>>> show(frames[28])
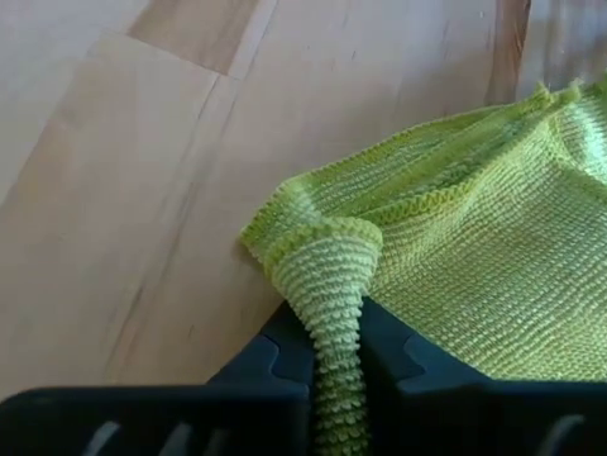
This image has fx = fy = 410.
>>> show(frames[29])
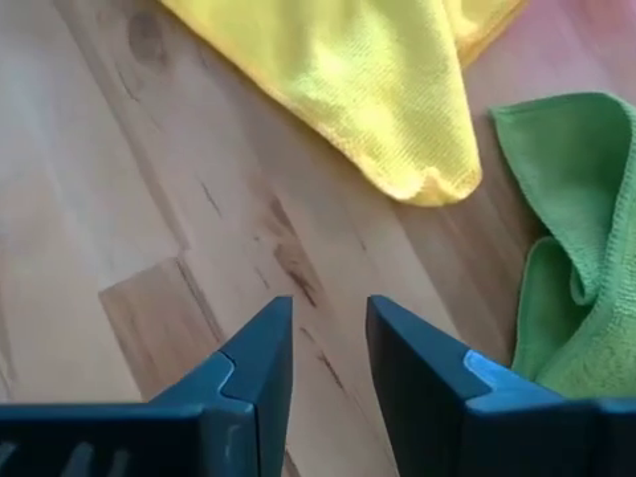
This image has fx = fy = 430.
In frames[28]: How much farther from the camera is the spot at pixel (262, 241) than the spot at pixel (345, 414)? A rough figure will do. 3 cm
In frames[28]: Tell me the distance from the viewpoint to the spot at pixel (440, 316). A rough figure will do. 11 cm
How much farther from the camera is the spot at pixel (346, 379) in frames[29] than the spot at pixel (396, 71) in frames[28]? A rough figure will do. 6 cm
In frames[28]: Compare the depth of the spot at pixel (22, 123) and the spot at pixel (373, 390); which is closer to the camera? the spot at pixel (373, 390)
